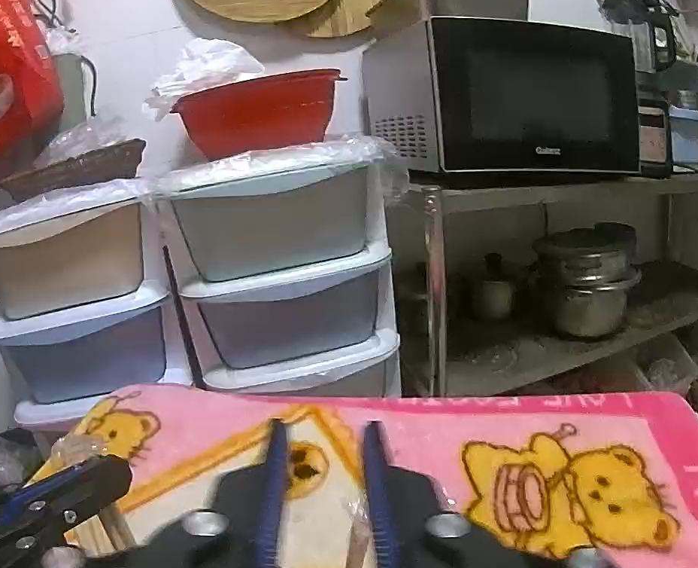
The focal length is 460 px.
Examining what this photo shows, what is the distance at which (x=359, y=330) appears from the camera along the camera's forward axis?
79.4cm

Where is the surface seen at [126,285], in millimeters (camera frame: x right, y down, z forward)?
(-351, -2, 673)

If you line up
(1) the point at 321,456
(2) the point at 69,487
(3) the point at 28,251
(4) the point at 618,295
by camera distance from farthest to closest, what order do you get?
(4) the point at 618,295 → (3) the point at 28,251 → (1) the point at 321,456 → (2) the point at 69,487

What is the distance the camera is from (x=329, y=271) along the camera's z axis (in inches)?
27.50

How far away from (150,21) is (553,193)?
34.52 inches

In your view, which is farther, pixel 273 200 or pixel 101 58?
pixel 101 58

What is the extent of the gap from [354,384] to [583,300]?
513 mm

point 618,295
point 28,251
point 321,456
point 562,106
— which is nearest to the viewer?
point 321,456

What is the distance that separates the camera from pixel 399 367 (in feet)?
2.786

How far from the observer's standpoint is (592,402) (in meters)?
0.492

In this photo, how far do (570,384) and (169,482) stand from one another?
37.10 inches

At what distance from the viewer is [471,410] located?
51.6 centimetres

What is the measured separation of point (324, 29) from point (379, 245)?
53.1cm

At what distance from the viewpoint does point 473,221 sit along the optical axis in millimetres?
1150

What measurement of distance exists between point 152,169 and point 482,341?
79.4 cm

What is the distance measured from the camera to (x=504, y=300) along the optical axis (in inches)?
40.51

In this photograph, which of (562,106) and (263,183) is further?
(562,106)

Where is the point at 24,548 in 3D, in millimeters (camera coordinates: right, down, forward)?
(-94, 75, 93)

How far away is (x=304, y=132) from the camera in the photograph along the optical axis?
70.5cm

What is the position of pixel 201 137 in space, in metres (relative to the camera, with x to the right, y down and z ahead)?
(-0.237, -0.242, 0.701)

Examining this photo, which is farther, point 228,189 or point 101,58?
point 101,58

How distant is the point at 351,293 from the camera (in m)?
0.767

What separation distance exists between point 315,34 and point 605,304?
2.773ft
